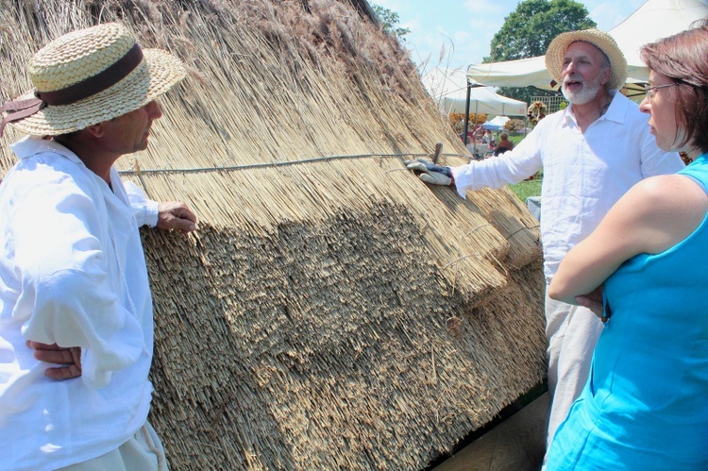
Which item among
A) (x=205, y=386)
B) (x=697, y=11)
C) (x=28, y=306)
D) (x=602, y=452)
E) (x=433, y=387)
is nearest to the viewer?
(x=28, y=306)

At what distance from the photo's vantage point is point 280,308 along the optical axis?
196 centimetres

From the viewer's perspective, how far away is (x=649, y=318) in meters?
1.17

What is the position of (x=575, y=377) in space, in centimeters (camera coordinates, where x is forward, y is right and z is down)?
(233, 99, 63)

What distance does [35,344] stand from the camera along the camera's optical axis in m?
1.13

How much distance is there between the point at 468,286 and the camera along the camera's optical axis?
243cm

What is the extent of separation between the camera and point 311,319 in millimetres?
2020

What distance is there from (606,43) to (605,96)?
0.24m

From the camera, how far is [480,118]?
2148 cm

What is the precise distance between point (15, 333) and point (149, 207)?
612 millimetres

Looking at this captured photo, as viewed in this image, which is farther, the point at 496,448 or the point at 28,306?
the point at 496,448

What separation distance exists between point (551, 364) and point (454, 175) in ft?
3.55

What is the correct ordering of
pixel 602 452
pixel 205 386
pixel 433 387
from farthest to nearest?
pixel 433 387 → pixel 205 386 → pixel 602 452

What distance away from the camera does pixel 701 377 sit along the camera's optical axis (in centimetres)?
117

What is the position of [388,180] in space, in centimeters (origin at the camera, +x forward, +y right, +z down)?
(265, 17, -28)

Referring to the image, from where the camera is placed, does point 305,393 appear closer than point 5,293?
No

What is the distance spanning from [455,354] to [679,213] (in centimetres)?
140

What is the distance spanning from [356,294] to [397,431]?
567mm

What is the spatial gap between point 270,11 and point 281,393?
2.13 meters

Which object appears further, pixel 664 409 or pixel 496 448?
pixel 496 448

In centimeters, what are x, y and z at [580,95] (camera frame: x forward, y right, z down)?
(240, 104, -64)

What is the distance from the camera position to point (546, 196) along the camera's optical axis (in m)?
2.51

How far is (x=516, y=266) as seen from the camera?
2826mm
